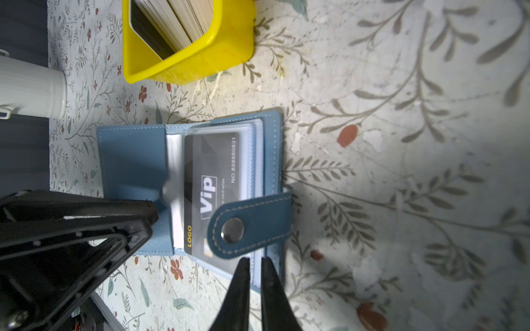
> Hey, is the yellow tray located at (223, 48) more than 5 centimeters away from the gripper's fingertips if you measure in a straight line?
Yes
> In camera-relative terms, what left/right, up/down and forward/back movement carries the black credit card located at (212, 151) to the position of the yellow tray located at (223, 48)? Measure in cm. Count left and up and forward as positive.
-1.0, 5.0, -1.9
